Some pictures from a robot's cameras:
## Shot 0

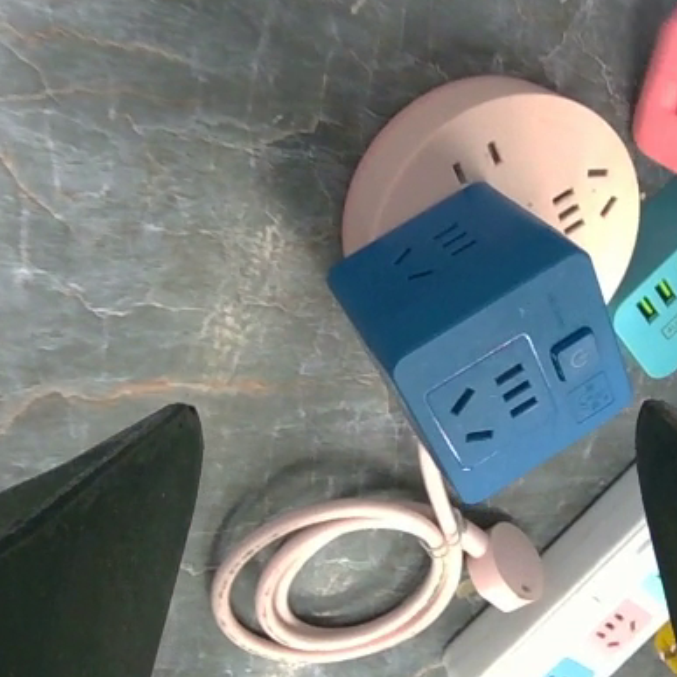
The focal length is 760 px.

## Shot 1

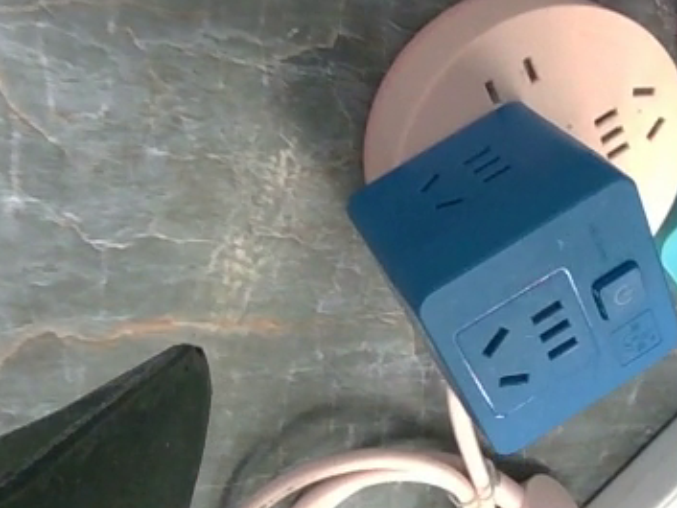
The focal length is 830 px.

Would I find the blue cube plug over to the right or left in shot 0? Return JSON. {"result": "right"}
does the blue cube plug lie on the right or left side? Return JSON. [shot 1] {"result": "right"}
